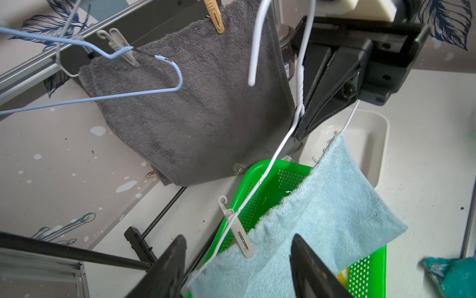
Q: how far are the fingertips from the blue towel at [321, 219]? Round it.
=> Approximately 21 cm
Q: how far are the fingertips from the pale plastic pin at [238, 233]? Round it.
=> Approximately 11 cm
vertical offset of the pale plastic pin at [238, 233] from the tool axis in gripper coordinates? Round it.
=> 9 cm down
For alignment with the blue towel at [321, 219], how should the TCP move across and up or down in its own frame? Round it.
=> 13 cm right and 12 cm down
